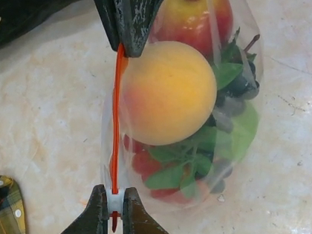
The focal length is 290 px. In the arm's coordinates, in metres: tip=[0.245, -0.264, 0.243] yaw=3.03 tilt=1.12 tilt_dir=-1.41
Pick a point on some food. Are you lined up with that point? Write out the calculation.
Food: at (169, 91)
Going straight down, the gripper lands at: (213, 204)
Offset right in the picture ≈ 0.014 m (as if seen from straight overhead; perspective puts the point's pixel left of the landing spot)
Offset up in the picture ≈ 0.069 m
Picture right, in the arm's axes = (cos(yaw), sin(yaw)) = (cos(3.03), sin(3.03)) = (-0.994, 0.111)
Picture up, in the arm's axes = (-sin(yaw), cos(yaw)) = (-0.111, -0.994)
Move = offset right * picture right + offset up * picture up = 0.014 * (-0.994, 0.111) + 0.069 * (-0.111, -0.994) = (-0.022, -0.067) m
Goal = tip + move = (0.245, -0.264) + (-0.022, -0.067) = (0.223, -0.331) m
Length of the move = sqrt((-0.022)^2 + (-0.067)^2) = 0.071 m
Lined up (within 0.02 m)? 0.071 >= 0.02, so no
